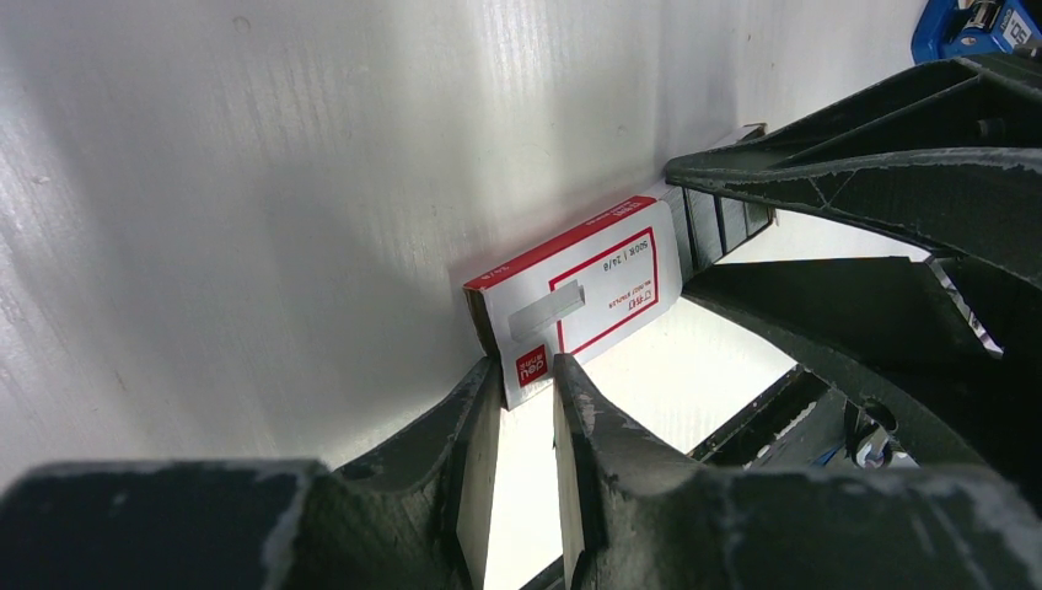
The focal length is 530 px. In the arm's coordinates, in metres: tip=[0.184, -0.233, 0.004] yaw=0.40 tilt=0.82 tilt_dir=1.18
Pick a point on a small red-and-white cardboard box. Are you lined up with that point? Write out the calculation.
Small red-and-white cardboard box: at (569, 298)
Spot straight below the gripper: (522, 362)
Offset right in the image ≈ 0.012 m
Offset up in the image ≈ 0.018 m
Image right, in the arm's axes = (cos(yaw), sin(yaw)) = (cos(0.40), sin(0.40)) = (0.921, 0.389)
Image up, in the arm's axes = (-sin(yaw), cos(yaw)) = (-0.389, 0.921)
Move = offset right * image right + offset up * image up = 0.012 * (0.921, 0.389) + 0.018 * (-0.389, 0.921) = (0.004, 0.021) m
Goal = tip + move = (0.184, -0.233) + (0.004, 0.021) = (0.188, -0.212) m
Length of the move = sqrt(0.004^2 + 0.021^2) = 0.021 m
Lined up (within 0.02 m)? 0.021 >= 0.02, so no
